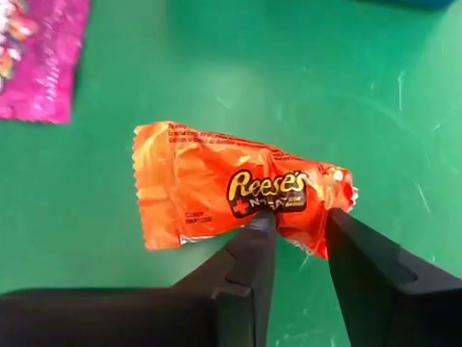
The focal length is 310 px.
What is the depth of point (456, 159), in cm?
14.9
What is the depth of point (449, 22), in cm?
17.0
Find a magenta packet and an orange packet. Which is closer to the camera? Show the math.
Magenta packet: pixel (27, 33), depth ≈ 13.9 cm
Orange packet: pixel (214, 176), depth ≈ 9.8 cm
Comparison: 9.8 < 13.9
Closer to the camera: orange packet
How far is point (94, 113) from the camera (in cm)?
13.6
